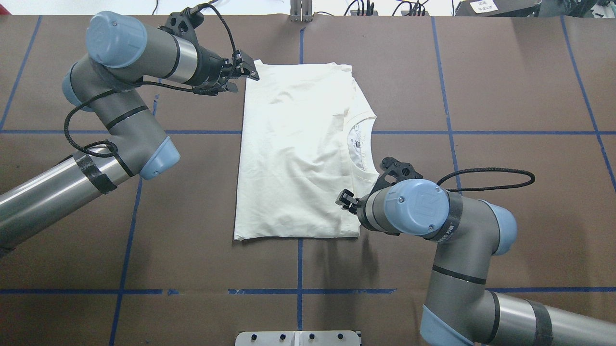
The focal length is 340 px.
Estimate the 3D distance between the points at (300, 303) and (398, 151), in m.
0.452
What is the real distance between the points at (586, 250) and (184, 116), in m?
1.054
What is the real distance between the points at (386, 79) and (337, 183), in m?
0.354
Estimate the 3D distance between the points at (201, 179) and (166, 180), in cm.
8.7
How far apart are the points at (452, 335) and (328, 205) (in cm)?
40.8
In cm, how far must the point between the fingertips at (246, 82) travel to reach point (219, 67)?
13.3
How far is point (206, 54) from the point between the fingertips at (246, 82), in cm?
16.3
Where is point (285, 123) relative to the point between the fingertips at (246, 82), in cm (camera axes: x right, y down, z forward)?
7.8, 7.6, 12.6
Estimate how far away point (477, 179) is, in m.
0.855
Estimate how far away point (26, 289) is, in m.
0.746
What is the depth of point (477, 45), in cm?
100.7
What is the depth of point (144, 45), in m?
0.492
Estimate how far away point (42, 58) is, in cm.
97.6
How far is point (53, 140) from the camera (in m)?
0.885
